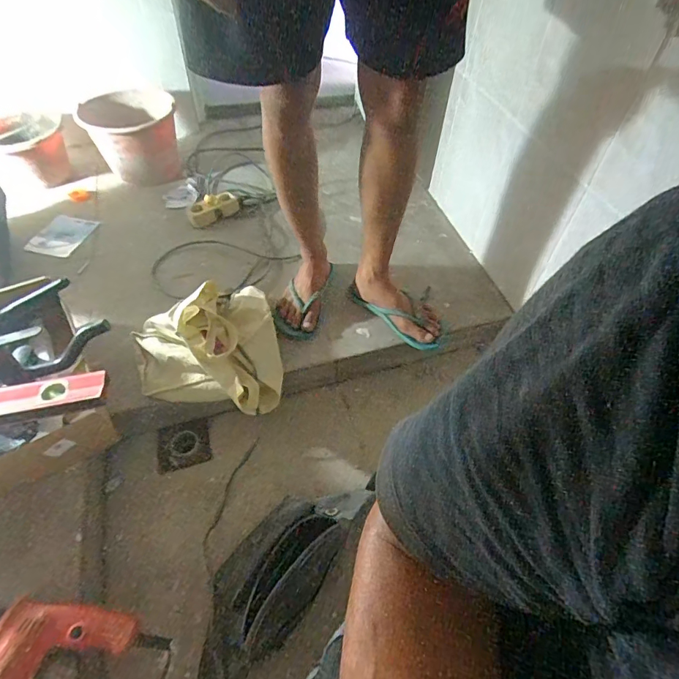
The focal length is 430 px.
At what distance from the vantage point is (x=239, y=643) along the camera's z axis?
63.0 centimetres

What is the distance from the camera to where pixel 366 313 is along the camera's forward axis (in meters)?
1.002

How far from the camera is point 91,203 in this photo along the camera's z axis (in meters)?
1.261

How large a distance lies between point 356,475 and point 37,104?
141.7 centimetres

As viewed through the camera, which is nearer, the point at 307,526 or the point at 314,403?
the point at 307,526

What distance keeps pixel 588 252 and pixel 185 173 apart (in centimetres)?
147.3

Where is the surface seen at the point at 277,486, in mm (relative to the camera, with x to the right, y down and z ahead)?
(-121, 290, 846)

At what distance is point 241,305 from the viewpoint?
3.113 feet

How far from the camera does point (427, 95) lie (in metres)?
0.988

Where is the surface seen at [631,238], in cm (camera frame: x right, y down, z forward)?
(12.1, -4.2, 17.9)

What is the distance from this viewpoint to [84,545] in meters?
0.731

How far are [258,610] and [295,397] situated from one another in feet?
1.309

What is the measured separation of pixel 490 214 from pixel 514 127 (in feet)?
1.008

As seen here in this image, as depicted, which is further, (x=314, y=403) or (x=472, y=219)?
(x=472, y=219)

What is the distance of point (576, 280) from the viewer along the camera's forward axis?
19.9 cm

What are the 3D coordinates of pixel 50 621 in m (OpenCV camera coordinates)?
(-0.391, 0.382, 0.584)

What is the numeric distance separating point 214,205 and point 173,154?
0.320 m

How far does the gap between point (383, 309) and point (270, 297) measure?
0.273m

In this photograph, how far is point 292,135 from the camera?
755 millimetres

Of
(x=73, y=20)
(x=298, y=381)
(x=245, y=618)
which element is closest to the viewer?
(x=245, y=618)

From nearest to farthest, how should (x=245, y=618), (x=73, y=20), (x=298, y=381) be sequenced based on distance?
(x=245, y=618), (x=298, y=381), (x=73, y=20)

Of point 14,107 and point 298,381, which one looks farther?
point 14,107

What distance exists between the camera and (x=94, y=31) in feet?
4.028
